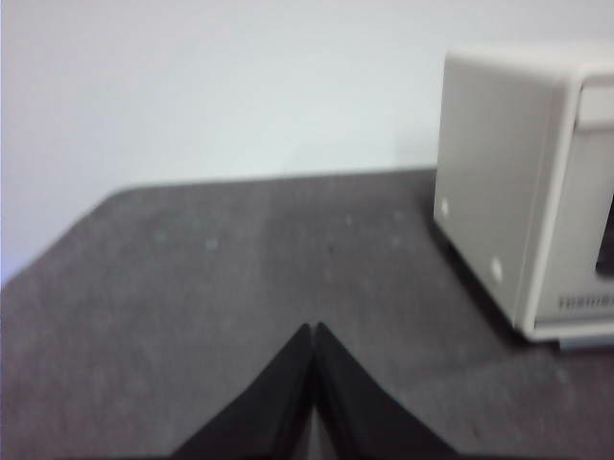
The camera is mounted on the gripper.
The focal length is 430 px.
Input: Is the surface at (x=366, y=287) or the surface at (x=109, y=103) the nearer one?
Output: surface at (x=366, y=287)
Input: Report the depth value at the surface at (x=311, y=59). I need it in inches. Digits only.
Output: 26.1
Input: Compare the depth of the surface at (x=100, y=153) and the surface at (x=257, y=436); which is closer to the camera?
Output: surface at (x=257, y=436)
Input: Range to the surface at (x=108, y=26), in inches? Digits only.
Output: 24.8
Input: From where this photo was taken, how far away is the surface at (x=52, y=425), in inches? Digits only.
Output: 11.4
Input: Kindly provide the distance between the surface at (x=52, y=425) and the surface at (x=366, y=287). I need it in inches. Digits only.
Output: 10.6
